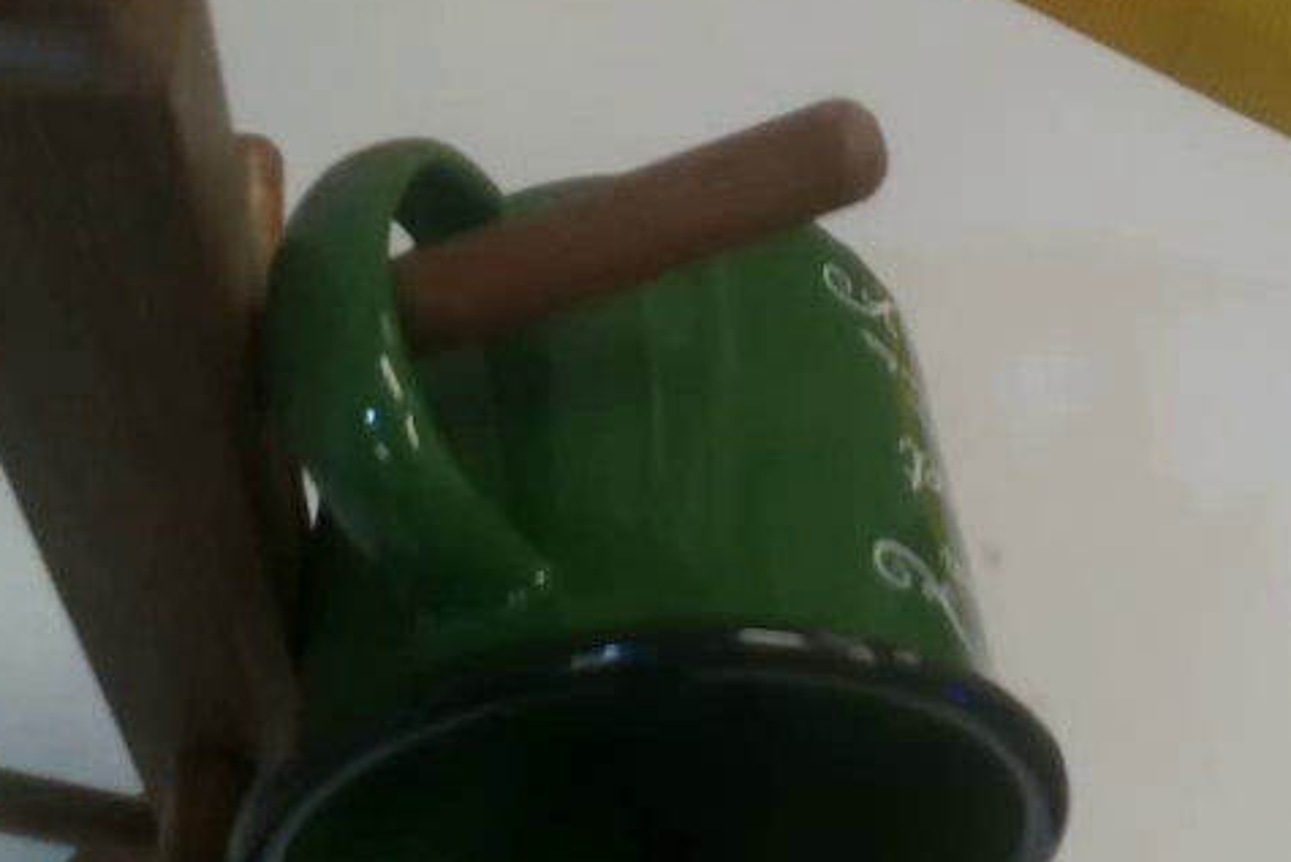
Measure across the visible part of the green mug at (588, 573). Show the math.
Real size ≈ 7.3 cm
Edges: (307, 557), (969, 597)
Size in pixels = sqrt((969 - 307)^2 + (597 - 557)^2) = 663 px
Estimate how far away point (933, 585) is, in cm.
17.2
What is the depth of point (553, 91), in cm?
55.7
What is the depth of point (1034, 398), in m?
0.515
